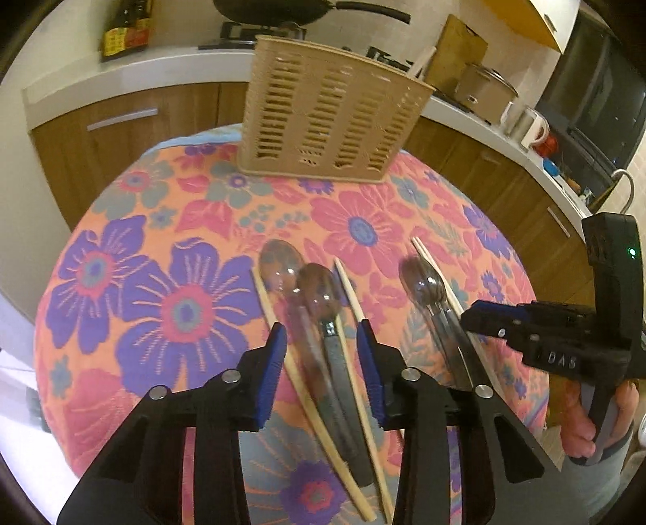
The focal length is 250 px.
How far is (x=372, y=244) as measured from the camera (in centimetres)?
23.4

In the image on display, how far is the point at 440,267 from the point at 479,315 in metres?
0.086

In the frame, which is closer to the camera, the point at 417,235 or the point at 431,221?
the point at 417,235

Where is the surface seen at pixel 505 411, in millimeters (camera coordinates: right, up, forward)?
(57, -45, 52)

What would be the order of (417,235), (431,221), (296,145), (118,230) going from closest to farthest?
(118,230), (296,145), (417,235), (431,221)

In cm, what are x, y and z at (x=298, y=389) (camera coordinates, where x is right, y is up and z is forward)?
(-1.5, -7.6, 14.1)

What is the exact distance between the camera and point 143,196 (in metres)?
0.187

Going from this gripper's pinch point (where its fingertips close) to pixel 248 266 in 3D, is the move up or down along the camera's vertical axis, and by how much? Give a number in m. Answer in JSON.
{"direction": "up", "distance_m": 0.036}

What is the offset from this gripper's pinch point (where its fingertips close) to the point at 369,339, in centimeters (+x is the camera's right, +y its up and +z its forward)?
(2.0, 0.5, -3.0)

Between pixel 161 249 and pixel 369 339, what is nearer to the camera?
pixel 369 339

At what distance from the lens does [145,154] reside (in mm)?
222

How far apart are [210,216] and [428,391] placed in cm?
20.3

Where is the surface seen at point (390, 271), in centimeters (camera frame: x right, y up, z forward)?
(6.1, -0.4, 21.9)

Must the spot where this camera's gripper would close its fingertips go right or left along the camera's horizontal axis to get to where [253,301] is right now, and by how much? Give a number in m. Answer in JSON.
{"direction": "left", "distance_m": 0.048}

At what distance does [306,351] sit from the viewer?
0.157 m

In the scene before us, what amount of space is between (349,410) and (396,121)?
0.273 m

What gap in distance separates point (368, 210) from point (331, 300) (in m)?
0.128

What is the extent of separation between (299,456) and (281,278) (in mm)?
125

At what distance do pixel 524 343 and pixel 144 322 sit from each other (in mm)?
257

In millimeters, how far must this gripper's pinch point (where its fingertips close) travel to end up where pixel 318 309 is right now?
44

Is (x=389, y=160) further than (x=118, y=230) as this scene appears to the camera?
Yes

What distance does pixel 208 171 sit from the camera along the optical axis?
0.756 ft

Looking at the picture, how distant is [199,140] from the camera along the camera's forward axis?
260 mm

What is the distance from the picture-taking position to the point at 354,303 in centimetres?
18.5

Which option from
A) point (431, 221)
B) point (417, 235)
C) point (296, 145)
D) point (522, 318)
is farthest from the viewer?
point (431, 221)

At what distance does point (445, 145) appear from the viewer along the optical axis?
556mm

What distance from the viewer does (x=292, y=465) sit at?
0.111 metres
